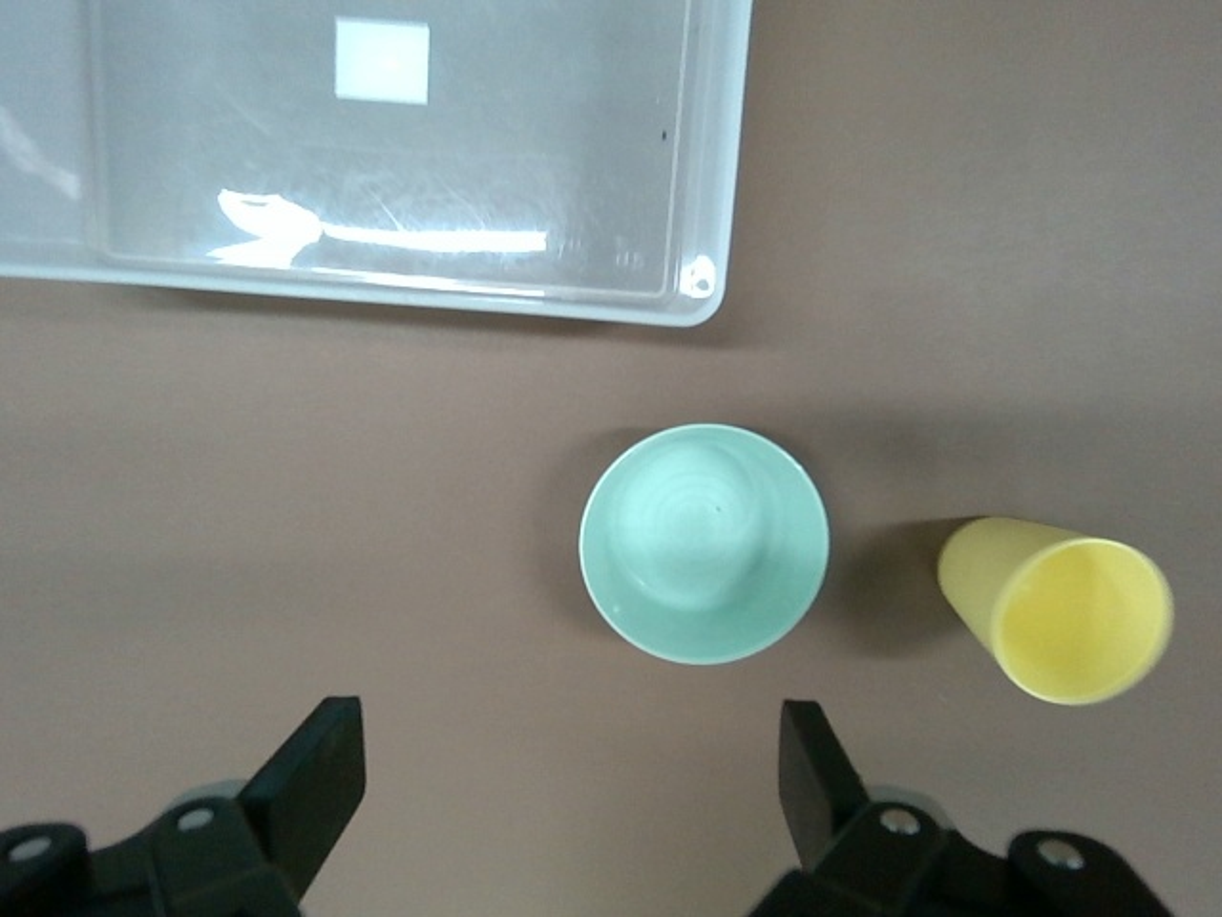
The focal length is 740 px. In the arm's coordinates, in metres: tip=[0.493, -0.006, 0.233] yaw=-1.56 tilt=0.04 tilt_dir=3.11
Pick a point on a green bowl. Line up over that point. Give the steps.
Green bowl: pixel (701, 541)
Going straight down, the gripper lands at: (598, 531)
Gap right in the picture ≈ 0.055 m
Gap up in the picture ≈ -0.011 m
Picture right, in the arm's axes = (cos(yaw), sin(yaw)) = (cos(-1.56), sin(-1.56)) = (0.011, -1.000)
Picture up, in the arm's axes = (-sin(yaw), cos(yaw)) = (1.000, 0.011)
Move = gap right × picture right + gap up × picture up = 0.055 × (0.011, -1.000) + (-0.011) × (1.000, 0.011) = (-0.010, -0.055) m
New position = tip + move = (0.493, -0.006) + (-0.010, -0.055) = (0.483, -0.061) m
Distance to move = √((-0.010)² + (-0.055)²) = 0.056 m
Lined up before the move (within 0.02 m)? 0.056 ≥ 0.02, so no
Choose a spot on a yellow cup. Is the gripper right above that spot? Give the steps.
Yellow cup: pixel (1060, 606)
Going straight down, the gripper lands at: (598, 531)
Gap right in the picture ≈ 0.233 m
Gap up in the picture ≈ -0.040 m
Picture right, in the arm's axes = (cos(yaw), sin(yaw)) = (cos(-1.56), sin(-1.56)) = (0.011, -1.000)
Picture up, in the arm's axes = (-sin(yaw), cos(yaw)) = (1.000, 0.011)
Move = gap right × picture right + gap up × picture up = 0.233 × (0.011, -1.000) + (-0.040) × (1.000, 0.011) = (-0.037, -0.233) m
New position = tip + move = (0.493, -0.006) + (-0.037, -0.233) = (0.456, -0.239) m
Distance to move = √((-0.037)² + (-0.233)²) = 0.236 m
Lined up (within 0.02 m)? 0.236 ≥ 0.02, so no
